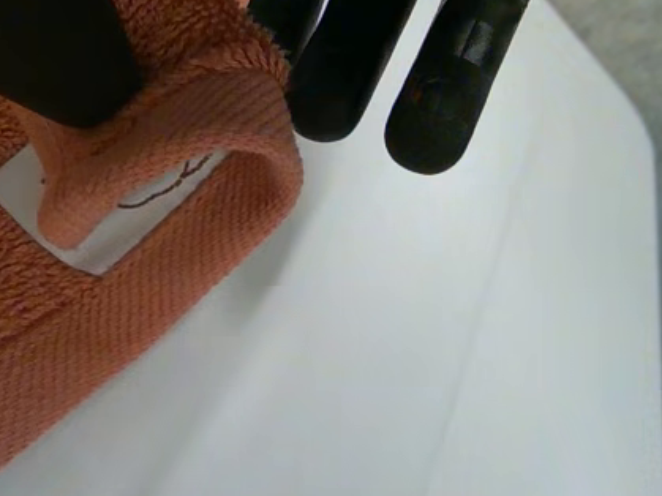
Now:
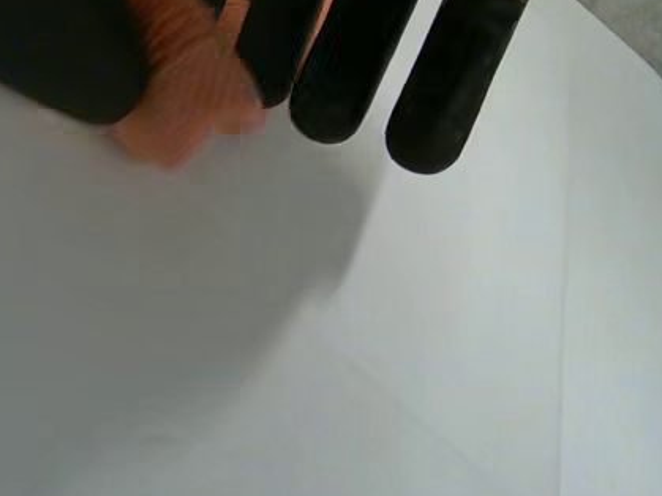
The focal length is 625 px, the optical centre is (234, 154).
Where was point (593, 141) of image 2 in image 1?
[534, 224]
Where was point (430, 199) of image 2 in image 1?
[306, 344]
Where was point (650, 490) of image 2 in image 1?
out of view
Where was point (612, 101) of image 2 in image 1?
[572, 165]
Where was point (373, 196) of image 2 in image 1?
[234, 353]
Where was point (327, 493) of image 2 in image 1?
out of view
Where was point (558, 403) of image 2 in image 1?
out of view
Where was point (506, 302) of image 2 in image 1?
[365, 464]
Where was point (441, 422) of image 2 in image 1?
out of view
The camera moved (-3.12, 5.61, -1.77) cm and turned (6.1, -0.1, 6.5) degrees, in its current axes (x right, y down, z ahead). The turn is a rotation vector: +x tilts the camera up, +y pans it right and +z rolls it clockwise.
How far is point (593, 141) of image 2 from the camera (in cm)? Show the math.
Match in image 1: (534, 224)
Lens distortion: small
Corrected for the turn = (534, 224) rotated by (-6.1, 0.1, -6.5) degrees = (550, 257)
Disparity in y = 257 - 141 = 116 px
Pixels from centre = 257 - 154 = 103 px
Depth = (focal length * move down - pixels from centre * move ahead) / disparity = (625 * 5.61 - 103 * (-1.77)) / 116 = (3506.25 - (-182.31)) / 116 = 3688.56 / 116 = 31.8 cm
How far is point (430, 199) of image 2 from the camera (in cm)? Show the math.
Match in image 1: (306, 344)
Lens distortion: small
Corrected for the turn = (306, 344) rotated by (-6.1, 0.1, -6.5) degrees = (336, 409)
Disparity in y = 409 - 199 = 210 px
Pixels from centre = 409 - 154 = 255 px
Depth = (focal length * move down - pixels from centre * move ahead) / disparity = (625 * 5.61 - 255 * (-1.77)) / 210 = (3506.25 - (-451.35)) / 210 = 3957.6 / 210 = 18.8 cm
